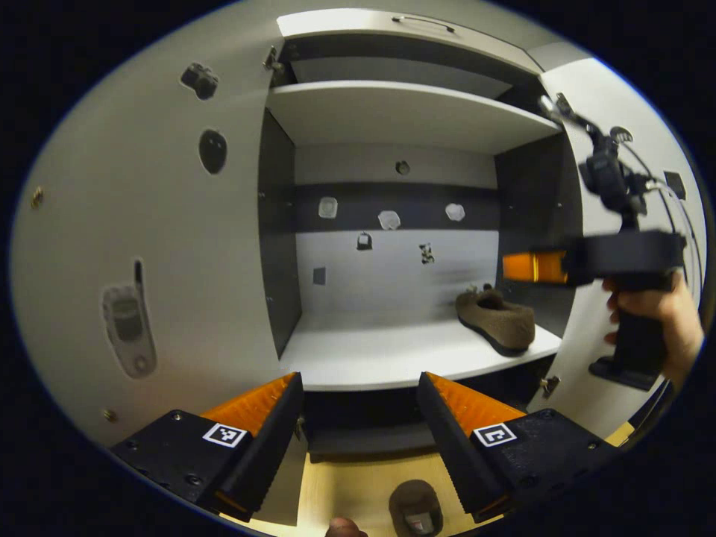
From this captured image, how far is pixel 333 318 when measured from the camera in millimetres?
491

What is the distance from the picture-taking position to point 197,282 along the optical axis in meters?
0.129

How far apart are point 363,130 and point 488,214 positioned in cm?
36.4

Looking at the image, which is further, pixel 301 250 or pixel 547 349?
pixel 301 250

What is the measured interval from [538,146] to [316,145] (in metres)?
0.473

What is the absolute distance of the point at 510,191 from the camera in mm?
446

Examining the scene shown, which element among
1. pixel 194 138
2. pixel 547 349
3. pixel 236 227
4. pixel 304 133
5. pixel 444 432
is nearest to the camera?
pixel 444 432

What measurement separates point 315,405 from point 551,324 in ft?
1.651

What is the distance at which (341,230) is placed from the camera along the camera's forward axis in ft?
1.670

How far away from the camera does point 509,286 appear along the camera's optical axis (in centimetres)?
48.8

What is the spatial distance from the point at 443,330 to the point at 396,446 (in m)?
0.268

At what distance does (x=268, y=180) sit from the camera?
310 millimetres

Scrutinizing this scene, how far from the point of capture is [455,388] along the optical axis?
112mm

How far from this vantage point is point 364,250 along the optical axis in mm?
523

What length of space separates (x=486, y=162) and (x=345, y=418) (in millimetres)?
729

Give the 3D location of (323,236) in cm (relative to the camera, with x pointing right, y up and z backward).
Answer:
(-7.5, 8.0, -51.0)

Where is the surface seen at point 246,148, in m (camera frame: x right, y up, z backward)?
(-0.108, 0.132, -0.186)

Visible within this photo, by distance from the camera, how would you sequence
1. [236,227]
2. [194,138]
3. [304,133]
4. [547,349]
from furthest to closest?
1. [304,133]
2. [547,349]
3. [236,227]
4. [194,138]

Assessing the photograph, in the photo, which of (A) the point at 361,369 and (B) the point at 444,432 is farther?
(A) the point at 361,369

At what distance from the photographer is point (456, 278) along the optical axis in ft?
1.802

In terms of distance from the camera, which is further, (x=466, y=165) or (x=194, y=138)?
(x=466, y=165)

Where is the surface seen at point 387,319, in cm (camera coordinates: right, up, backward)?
(6.1, -12.1, -48.3)

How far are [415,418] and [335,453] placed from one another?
0.174 metres
